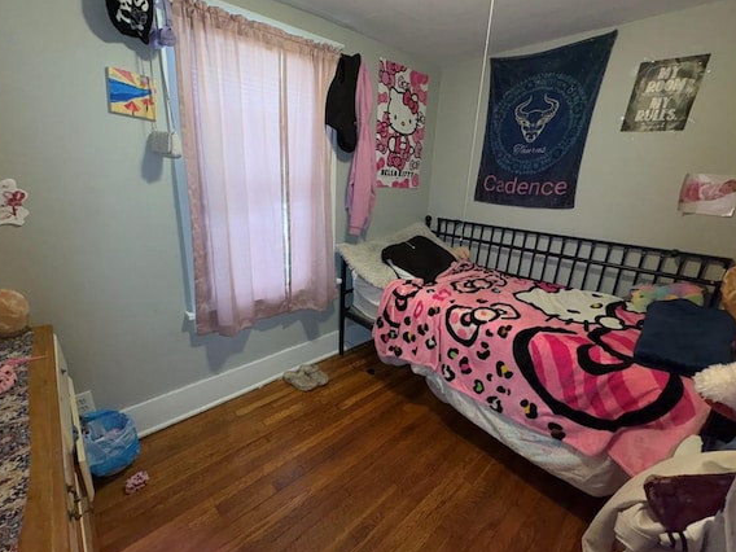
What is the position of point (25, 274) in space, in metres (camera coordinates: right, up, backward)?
(-1.41, 0.01, -1.24)

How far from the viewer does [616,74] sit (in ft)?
6.57

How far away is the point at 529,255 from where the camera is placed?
254 cm

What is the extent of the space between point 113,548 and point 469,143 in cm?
322

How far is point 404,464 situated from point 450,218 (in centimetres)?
209

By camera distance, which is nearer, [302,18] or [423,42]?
[302,18]

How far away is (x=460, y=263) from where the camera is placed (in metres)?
2.46

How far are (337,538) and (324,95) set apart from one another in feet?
7.50

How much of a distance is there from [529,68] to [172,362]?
302 cm

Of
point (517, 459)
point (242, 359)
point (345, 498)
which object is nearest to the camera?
point (345, 498)

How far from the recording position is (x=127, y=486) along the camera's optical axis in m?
1.38

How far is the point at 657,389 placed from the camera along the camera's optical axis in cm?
118

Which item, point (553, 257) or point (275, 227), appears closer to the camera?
point (275, 227)

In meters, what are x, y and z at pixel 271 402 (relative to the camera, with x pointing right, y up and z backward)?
(-0.63, -0.81, -2.00)

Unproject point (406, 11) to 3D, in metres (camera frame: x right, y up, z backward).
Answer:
(0.21, 1.50, -1.82)

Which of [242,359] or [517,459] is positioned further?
[242,359]

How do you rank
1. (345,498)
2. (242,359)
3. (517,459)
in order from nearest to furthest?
(345,498) → (517,459) → (242,359)

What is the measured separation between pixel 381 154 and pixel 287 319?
4.76ft

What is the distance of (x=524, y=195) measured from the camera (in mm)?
2469

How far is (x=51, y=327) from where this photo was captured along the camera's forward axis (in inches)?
48.8

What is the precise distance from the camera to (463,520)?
139cm

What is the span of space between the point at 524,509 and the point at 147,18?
2.67 meters

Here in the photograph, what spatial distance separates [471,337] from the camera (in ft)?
5.32
